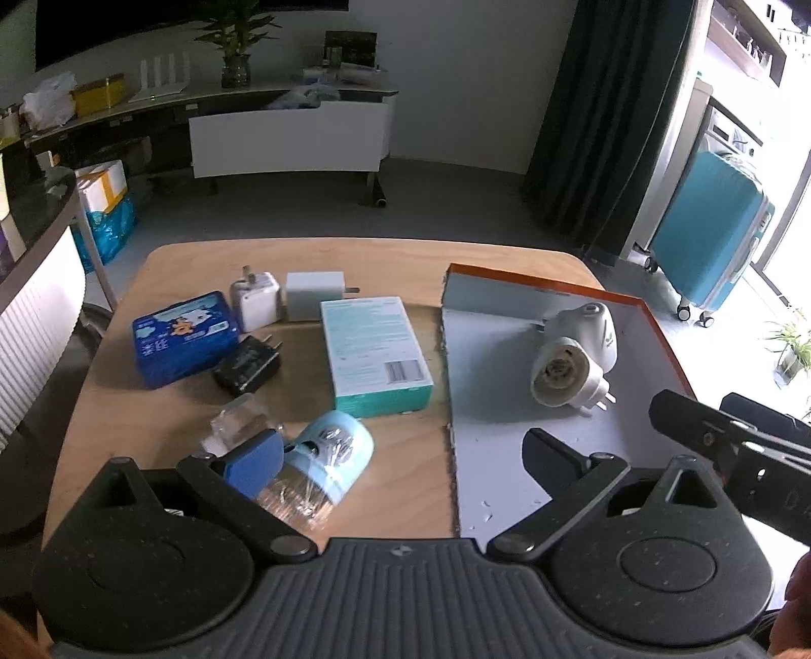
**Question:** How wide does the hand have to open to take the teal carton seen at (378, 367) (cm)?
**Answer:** 6.6 cm

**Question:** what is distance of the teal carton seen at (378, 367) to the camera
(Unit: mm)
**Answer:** 260 mm

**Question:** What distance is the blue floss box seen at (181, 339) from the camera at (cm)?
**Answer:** 24.8 cm

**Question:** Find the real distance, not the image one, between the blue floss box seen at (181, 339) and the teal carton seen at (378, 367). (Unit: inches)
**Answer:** 5.9 in

